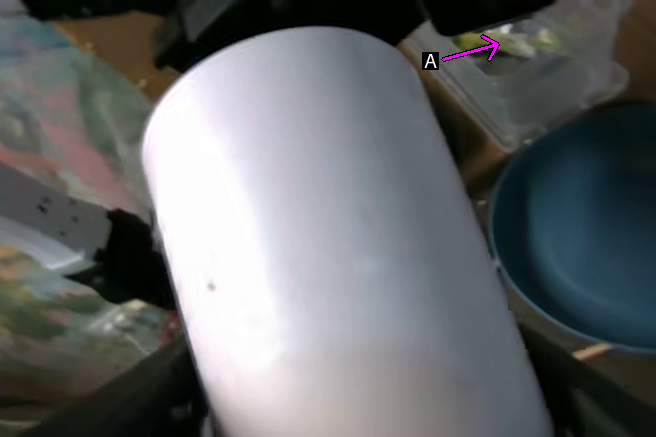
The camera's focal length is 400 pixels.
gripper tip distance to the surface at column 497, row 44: 17 inches
